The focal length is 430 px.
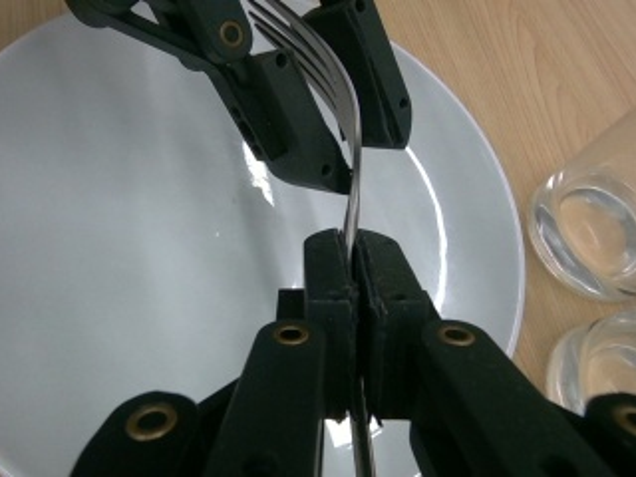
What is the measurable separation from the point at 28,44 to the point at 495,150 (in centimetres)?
20.1

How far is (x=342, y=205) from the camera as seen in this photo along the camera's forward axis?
0.172m

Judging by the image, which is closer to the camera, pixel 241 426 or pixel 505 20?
pixel 241 426

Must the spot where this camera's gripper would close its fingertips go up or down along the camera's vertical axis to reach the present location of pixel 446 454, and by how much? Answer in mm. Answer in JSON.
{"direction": "down", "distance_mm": 25}

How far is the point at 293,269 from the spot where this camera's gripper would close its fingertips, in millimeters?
46

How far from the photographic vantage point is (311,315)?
7.5cm

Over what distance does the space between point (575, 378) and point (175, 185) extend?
169 millimetres

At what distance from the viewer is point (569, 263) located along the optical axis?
0.180 meters

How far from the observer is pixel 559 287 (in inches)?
7.48

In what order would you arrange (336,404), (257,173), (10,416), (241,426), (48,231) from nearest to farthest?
1. (241,426)
2. (336,404)
3. (10,416)
4. (48,231)
5. (257,173)

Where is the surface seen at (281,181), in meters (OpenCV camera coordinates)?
(-0.014, -0.022, 0.169)

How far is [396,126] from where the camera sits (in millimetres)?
113

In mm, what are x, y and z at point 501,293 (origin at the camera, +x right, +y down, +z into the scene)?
(66, 20, 155)

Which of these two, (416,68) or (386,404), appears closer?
(386,404)

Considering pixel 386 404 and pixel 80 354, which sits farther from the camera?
pixel 80 354

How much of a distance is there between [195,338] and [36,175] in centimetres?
7.7

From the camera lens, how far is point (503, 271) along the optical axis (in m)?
0.159

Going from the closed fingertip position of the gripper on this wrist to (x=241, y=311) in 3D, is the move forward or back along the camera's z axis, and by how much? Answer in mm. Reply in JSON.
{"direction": "forward", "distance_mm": 33}

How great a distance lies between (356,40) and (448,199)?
0.284ft

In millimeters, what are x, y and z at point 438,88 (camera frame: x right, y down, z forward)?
(52, -65, 187)

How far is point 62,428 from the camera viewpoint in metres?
0.113

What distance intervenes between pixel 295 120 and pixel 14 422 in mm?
104

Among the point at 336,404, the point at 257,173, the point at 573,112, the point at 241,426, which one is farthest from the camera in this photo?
the point at 573,112

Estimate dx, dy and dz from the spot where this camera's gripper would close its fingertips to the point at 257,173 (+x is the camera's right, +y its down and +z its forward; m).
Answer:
(-0.030, -0.032, 0.056)

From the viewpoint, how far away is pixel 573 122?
0.235 m

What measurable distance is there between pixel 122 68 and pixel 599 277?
0.677 ft

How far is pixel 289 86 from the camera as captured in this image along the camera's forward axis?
0.094 m
